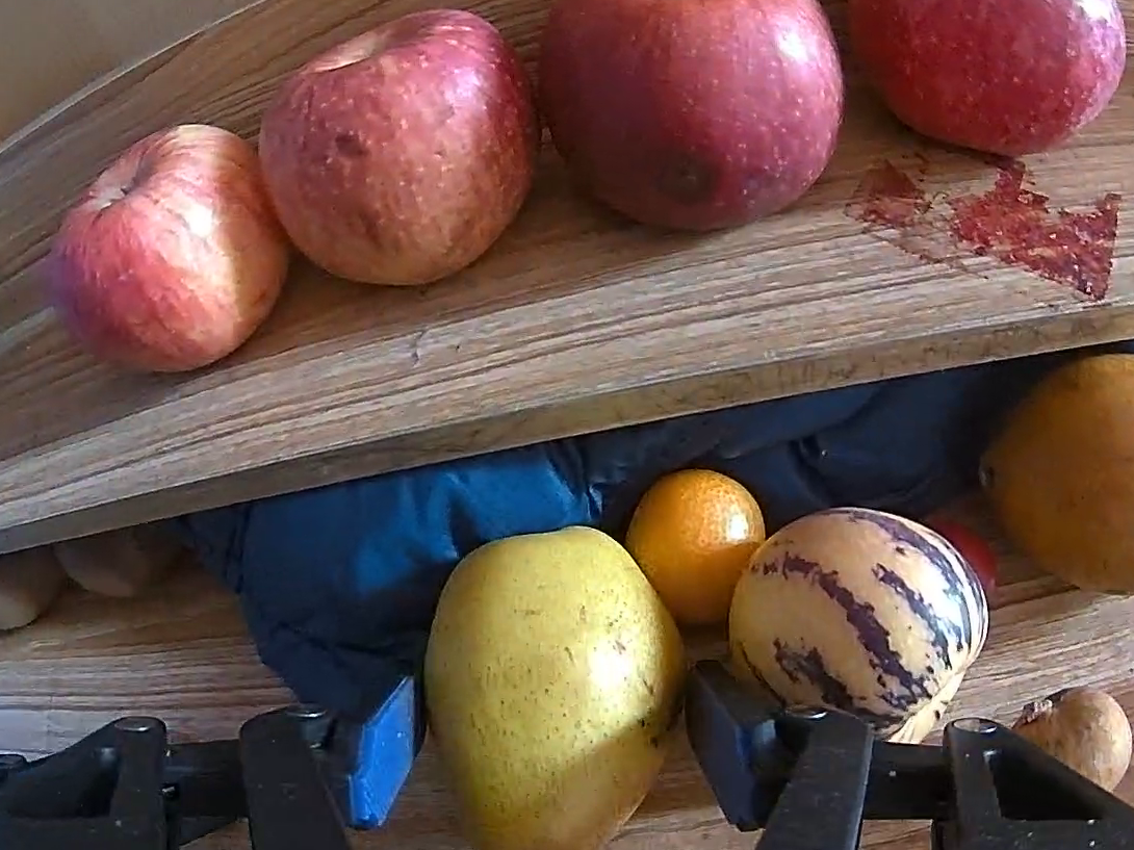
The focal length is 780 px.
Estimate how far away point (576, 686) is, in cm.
12.5
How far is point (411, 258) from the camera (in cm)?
16.2
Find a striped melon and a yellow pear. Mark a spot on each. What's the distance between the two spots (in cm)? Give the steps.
Striped melon: pixel (856, 612), depth ≈ 12.6 cm
Yellow pear: pixel (556, 659), depth ≈ 12.7 cm
Offset across the image ≈ 5.2 cm
Depth offset = 12.7 − 12.6 = 0.1 cm
Distance = √(offset across the image² + depth offset²) = √(5.2² + 0.1²) = 5.2 cm
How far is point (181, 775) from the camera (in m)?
0.083
